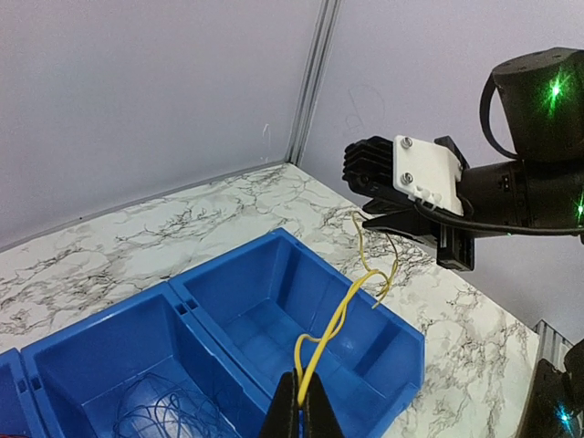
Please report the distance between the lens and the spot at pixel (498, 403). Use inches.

12.7 in

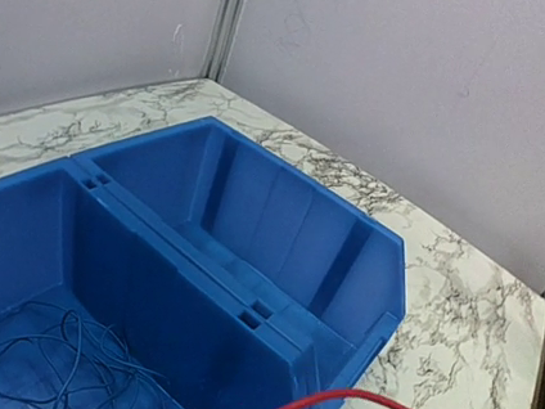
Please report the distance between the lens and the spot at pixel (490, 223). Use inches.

24.8 in

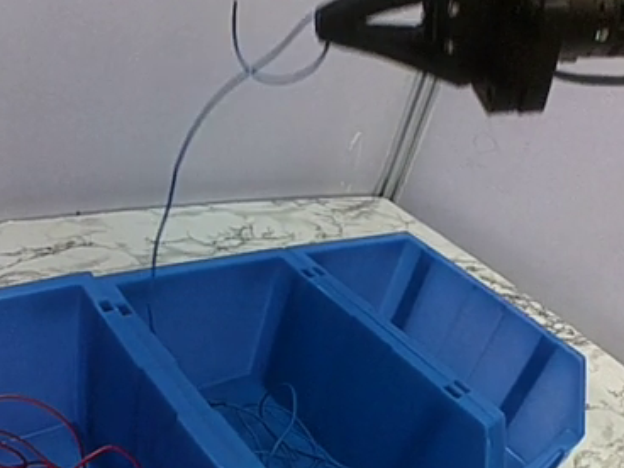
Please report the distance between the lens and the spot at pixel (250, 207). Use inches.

30.2 in

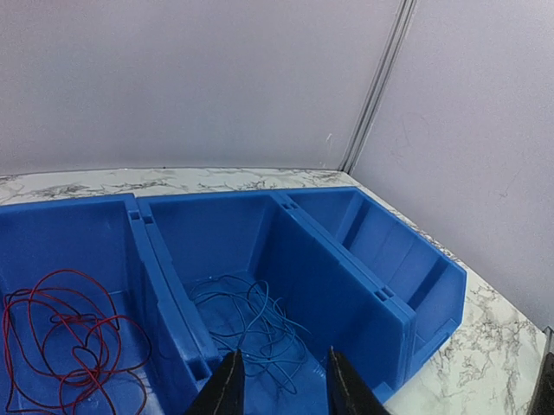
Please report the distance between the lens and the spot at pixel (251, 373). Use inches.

9.5 in

